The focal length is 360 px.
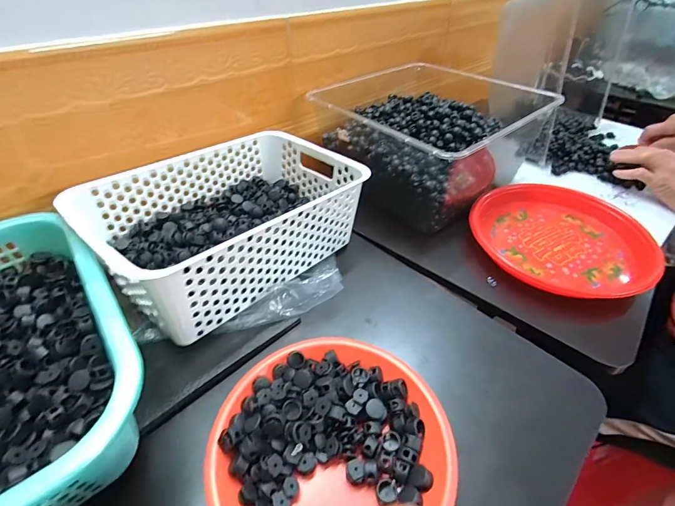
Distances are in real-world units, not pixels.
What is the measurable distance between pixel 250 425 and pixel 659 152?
0.722m

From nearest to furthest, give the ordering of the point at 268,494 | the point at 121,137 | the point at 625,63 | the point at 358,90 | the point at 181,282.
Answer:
1. the point at 268,494
2. the point at 181,282
3. the point at 121,137
4. the point at 358,90
5. the point at 625,63

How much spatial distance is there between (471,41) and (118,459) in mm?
948

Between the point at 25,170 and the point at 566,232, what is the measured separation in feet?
2.293

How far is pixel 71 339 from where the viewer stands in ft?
1.049

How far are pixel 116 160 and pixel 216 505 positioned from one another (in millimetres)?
399

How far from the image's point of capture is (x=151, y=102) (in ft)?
1.436

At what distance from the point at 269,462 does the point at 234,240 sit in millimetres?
190

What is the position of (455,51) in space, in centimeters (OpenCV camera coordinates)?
(27.4, -47.0, 83.0)

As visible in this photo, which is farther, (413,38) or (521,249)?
(413,38)

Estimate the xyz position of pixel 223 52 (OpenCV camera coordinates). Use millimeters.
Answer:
(-148, -261, 465)

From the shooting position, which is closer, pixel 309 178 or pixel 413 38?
pixel 309 178

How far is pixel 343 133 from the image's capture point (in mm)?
564

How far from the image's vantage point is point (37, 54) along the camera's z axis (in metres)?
0.353

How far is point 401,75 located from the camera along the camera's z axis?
0.700 metres

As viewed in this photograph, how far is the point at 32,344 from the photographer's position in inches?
12.67

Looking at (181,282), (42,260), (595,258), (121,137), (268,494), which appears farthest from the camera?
(595,258)

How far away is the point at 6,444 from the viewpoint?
10.86 inches

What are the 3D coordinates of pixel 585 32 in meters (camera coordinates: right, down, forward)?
(0.871, -0.774, 1.255)

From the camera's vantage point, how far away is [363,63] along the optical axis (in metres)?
0.671

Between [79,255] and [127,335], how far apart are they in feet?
0.367

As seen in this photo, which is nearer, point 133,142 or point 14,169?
point 14,169

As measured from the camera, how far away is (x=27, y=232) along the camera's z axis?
14.31 inches
